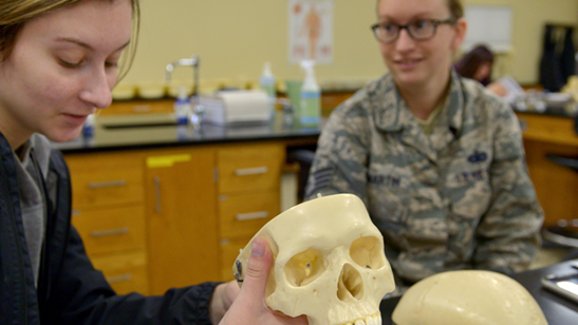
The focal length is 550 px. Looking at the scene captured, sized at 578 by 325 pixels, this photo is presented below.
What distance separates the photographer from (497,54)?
7443mm

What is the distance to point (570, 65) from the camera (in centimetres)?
848

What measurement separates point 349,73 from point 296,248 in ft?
22.2

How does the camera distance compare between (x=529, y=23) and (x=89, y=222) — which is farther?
(x=529, y=23)

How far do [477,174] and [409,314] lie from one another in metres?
0.82

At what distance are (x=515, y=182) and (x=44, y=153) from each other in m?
1.35

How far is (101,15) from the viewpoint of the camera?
34.0 inches

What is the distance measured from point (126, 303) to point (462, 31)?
4.31 feet

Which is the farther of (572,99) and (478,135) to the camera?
(572,99)

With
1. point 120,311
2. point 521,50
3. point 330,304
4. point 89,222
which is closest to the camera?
point 330,304

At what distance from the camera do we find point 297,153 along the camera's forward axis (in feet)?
9.85

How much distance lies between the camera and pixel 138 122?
3.60 meters

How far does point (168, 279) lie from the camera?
9.29 feet

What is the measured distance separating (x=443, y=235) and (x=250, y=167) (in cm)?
147

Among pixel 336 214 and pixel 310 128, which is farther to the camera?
pixel 310 128

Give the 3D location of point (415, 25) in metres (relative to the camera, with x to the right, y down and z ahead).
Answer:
(0.38, -0.41, 1.66)

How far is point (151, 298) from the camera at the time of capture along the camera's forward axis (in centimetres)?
109

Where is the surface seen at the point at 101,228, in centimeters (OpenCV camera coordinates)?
(-92, 32, 265)

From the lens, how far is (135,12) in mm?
1038

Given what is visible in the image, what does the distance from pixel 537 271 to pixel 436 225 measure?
422 mm

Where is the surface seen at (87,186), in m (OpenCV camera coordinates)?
(-0.97, 0.11, 2.59)

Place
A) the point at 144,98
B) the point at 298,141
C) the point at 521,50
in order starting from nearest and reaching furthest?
1. the point at 298,141
2. the point at 144,98
3. the point at 521,50

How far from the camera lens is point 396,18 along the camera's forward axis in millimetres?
1669
